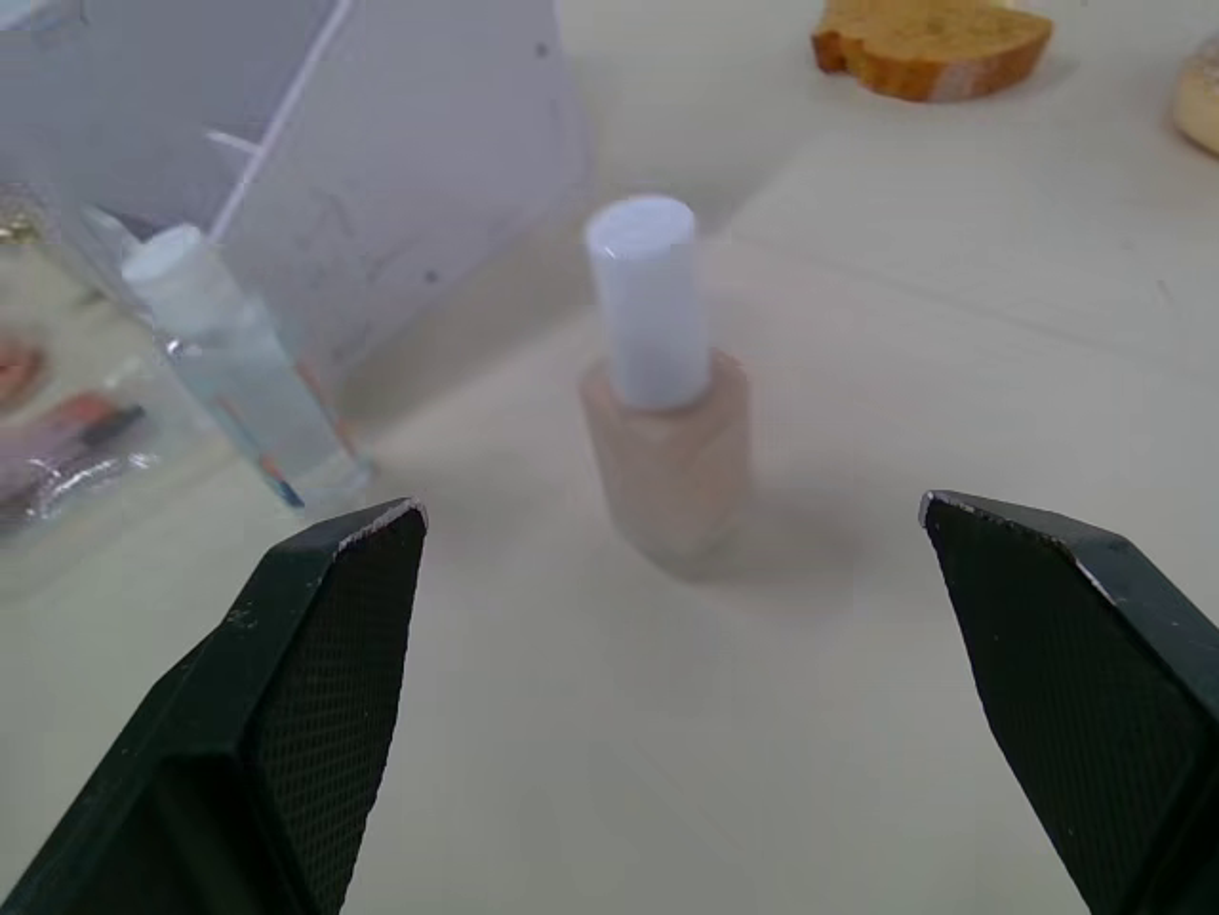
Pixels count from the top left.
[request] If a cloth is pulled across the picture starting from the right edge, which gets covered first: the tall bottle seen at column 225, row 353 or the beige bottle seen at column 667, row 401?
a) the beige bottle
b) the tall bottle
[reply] a)
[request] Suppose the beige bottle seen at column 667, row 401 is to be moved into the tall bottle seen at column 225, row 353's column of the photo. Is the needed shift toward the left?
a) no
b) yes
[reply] b)
